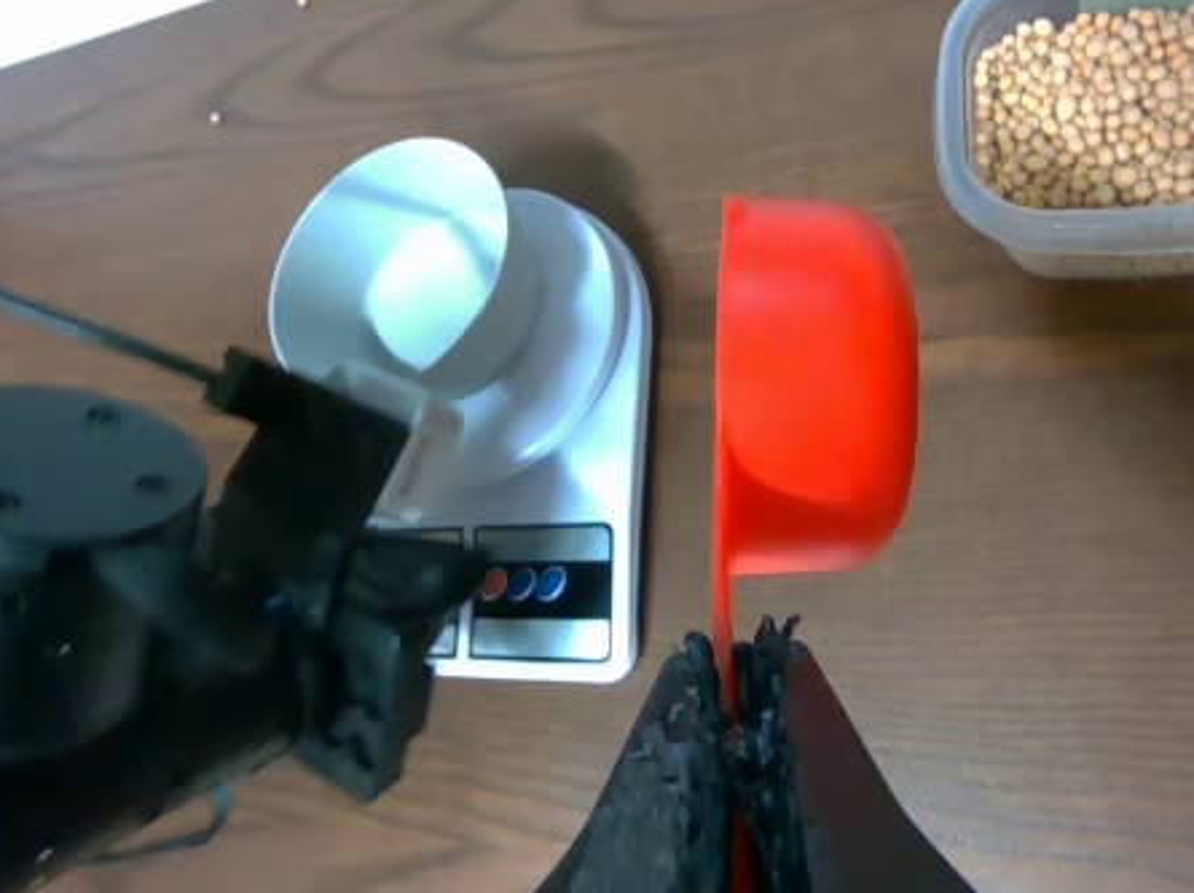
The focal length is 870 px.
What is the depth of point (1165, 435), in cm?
31.2
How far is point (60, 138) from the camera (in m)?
0.639
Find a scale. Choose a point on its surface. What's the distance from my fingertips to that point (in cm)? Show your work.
Where the fingertips would meet: pixel (711, 725), depth ≈ 9.5 cm
Scale: pixel (516, 486), depth ≈ 37.5 cm
Forward = object depth − fingertip depth = 37.5 − 9.5 = 28.0 cm
Right of the fingertips ≈ -8.4 cm
Down from the fingertips ≈ 0.0 cm
Total distance = √(forward² + right² + down²) = √(28.0² + (-8.4)² + 0.0²) = 29.2 cm
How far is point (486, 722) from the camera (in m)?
0.369
